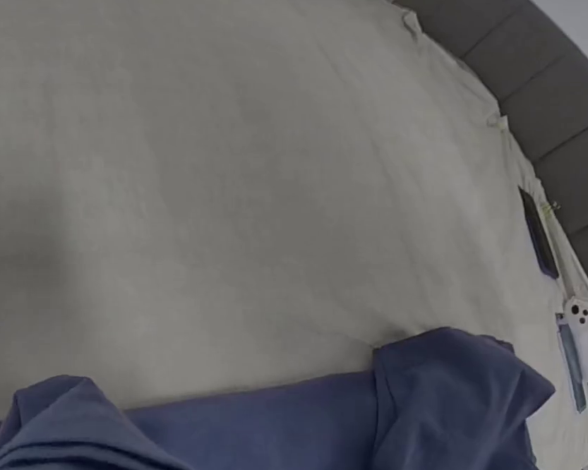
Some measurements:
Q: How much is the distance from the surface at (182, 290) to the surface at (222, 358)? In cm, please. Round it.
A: It comes to 4 cm.
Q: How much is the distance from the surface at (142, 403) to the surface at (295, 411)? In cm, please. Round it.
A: It comes to 8 cm.
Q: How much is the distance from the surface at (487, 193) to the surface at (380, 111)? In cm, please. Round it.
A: It comes to 21 cm.
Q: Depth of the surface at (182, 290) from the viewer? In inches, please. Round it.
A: It's roughly 8 in from the lens.
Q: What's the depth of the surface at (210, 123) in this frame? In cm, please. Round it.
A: About 27 cm.
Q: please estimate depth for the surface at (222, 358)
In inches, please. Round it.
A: The camera is 7 in from the surface at (222, 358).
